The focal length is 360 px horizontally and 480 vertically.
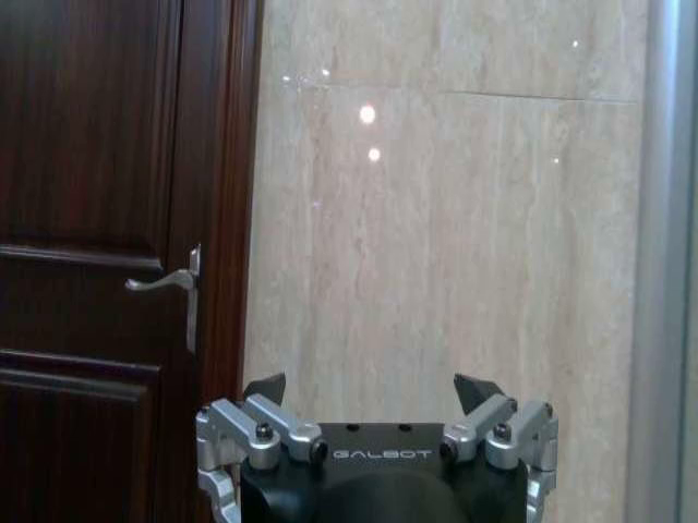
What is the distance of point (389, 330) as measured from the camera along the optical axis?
0.477 m

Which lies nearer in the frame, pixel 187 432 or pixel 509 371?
pixel 509 371

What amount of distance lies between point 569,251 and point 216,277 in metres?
0.474

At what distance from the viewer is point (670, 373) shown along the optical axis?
0.416 m

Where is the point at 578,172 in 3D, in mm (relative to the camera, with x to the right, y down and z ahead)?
(298, -93, 462)

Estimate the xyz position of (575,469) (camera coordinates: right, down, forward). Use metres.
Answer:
(0.290, 0.199, 0.455)

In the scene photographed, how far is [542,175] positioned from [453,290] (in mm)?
164

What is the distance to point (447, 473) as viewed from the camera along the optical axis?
0.121 m

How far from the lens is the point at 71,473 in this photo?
2.027 ft

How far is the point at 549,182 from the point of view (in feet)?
1.524

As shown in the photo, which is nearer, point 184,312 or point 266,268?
point 266,268

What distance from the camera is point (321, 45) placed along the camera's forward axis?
1.614ft

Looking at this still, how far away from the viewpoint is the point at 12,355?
628mm

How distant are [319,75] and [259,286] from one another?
23.7 centimetres

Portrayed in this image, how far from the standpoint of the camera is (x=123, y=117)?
620 millimetres

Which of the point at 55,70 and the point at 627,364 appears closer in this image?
the point at 627,364

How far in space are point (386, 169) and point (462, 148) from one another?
0.105m

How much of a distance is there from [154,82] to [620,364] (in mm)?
795

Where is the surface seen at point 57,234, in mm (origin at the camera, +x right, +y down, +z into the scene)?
(-534, -42, 627)

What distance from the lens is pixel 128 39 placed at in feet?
2.045

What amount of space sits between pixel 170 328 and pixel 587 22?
2.365ft
